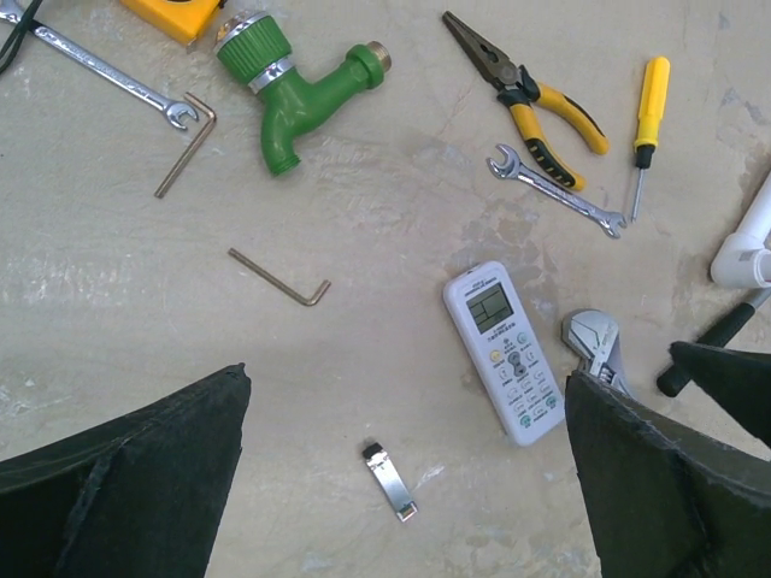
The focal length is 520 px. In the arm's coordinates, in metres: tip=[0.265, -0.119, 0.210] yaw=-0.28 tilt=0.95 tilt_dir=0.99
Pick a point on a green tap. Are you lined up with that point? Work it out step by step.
Green tap: at (252, 48)
Going straight down, the gripper lands at: (299, 345)
Offset right in the picture ≈ -0.036 m
Offset up in the picture ≈ 0.164 m
Picture right, in the arm's axes = (cos(yaw), sin(yaw)) = (cos(-0.28), sin(-0.28)) = (0.961, -0.276)
Picture up, in the arm's axes = (-sin(yaw), cos(yaw)) = (0.276, 0.961)
Move = offset right × picture right + offset up × picture up = -0.036 × (0.961, -0.276) + 0.164 × (0.276, 0.961) = (0.011, 0.168) m
Target = tip + move = (0.265, -0.119) + (0.011, 0.168) = (0.276, 0.049) m
Distance to move = √(0.011² + 0.168²) = 0.168 m
Lined up (within 0.02 m)? 0.168 ≥ 0.02, so no
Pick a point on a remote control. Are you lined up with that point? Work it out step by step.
Remote control: at (482, 301)
Going straight down, the gripper lands at: (299, 345)
Offset right in the picture ≈ 0.121 m
Offset up in the picture ≈ 0.029 m
Picture right, in the arm's axes = (cos(yaw), sin(yaw)) = (cos(-0.28), sin(-0.28)) = (0.961, -0.276)
Picture up, in the arm's axes = (-sin(yaw), cos(yaw)) = (0.276, 0.961)
Move = offset right × picture right + offset up × picture up = 0.121 × (0.961, -0.276) + 0.029 × (0.276, 0.961) = (0.124, -0.006) m
Target = tip + move = (0.265, -0.119) + (0.124, -0.006) = (0.389, -0.125) m
Distance to move = √(0.124² + (-0.006)²) = 0.124 m
Lined up (within 0.02 m)? 0.124 ≥ 0.02, so no
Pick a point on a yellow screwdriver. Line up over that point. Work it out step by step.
Yellow screwdriver: at (655, 75)
Going straight down, the gripper lands at: (299, 345)
Offset right in the picture ≈ 0.286 m
Offset up in the picture ≈ 0.224 m
Picture right, in the arm's axes = (cos(yaw), sin(yaw)) = (cos(-0.28), sin(-0.28)) = (0.961, -0.276)
Picture up, in the arm's axes = (-sin(yaw), cos(yaw)) = (0.276, 0.961)
Move = offset right × picture right + offset up × picture up = 0.286 × (0.961, -0.276) + 0.224 × (0.276, 0.961) = (0.337, 0.136) m
Target = tip + move = (0.265, -0.119) + (0.337, 0.136) = (0.602, 0.017) m
Distance to move = √(0.337² + 0.136²) = 0.363 m
Lined up before the move (within 0.02 m)? 0.363 ≥ 0.02, so no
